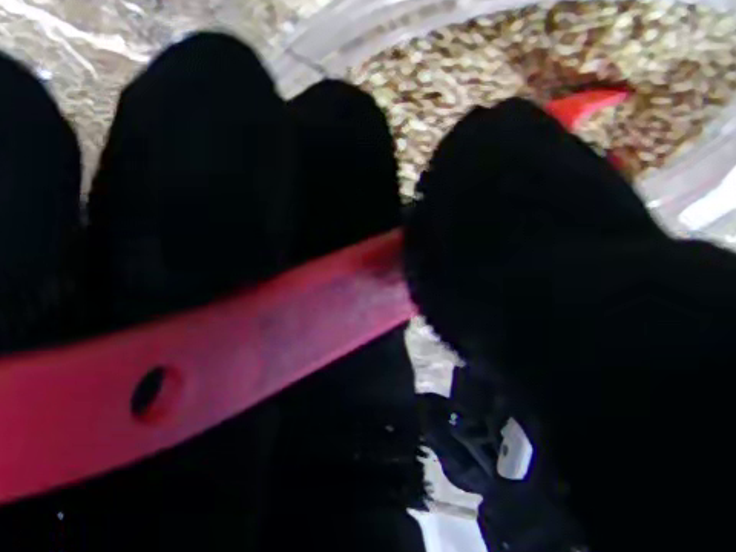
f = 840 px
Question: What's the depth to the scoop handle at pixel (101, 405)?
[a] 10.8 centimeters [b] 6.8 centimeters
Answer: b

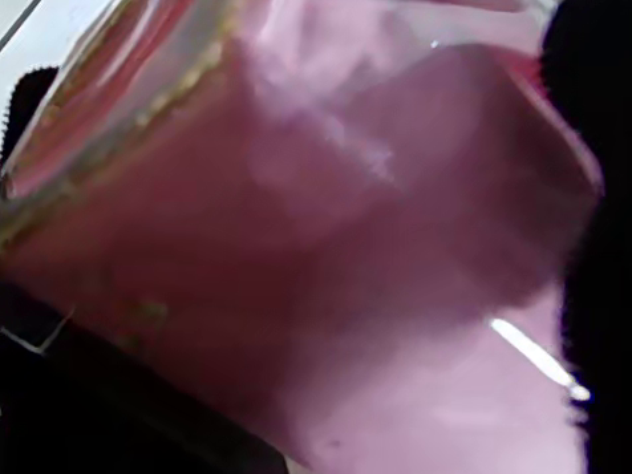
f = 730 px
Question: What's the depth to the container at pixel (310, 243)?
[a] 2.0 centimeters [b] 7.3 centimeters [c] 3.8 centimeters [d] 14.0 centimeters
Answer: b

